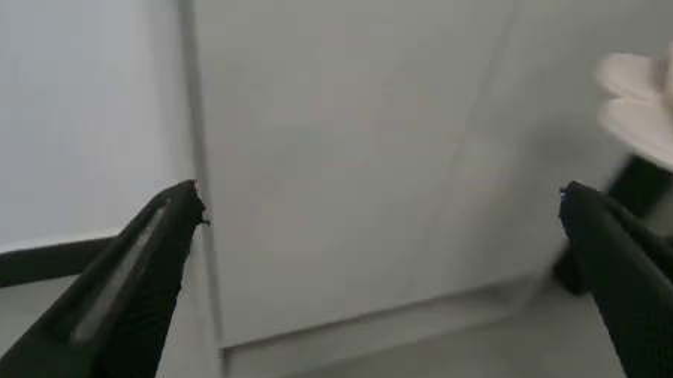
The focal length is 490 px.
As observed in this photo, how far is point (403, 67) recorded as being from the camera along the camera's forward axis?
13.33 inches

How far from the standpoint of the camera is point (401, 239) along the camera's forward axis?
48.7 cm

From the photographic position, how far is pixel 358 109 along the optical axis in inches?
13.73

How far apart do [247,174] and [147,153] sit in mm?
296

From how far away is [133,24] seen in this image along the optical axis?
19.33 inches

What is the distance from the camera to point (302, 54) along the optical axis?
0.302m

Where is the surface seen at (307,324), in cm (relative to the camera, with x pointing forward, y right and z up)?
(53.5, -3.4, -15.2)

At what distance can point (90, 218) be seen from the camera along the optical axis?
62.5cm

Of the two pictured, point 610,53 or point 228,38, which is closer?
point 228,38

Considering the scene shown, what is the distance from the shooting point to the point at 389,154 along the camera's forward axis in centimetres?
39.2

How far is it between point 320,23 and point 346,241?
218 mm

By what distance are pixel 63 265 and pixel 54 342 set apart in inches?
25.92

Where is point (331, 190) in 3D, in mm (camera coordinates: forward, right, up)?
(395, -5, -2)

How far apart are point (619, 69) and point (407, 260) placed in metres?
0.291

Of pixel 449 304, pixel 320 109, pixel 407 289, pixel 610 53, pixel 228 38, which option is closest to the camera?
pixel 228 38

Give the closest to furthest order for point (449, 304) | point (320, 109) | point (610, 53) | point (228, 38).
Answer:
point (228, 38), point (320, 109), point (610, 53), point (449, 304)

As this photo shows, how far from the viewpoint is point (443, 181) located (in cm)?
44.5

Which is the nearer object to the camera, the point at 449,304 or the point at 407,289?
the point at 407,289

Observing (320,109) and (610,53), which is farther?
(610,53)

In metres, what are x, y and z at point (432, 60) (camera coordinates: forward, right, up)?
(0.345, 0.067, 0.090)

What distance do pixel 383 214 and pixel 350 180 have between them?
66 mm

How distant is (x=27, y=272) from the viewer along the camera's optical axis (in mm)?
629

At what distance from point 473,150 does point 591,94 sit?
0.120 meters
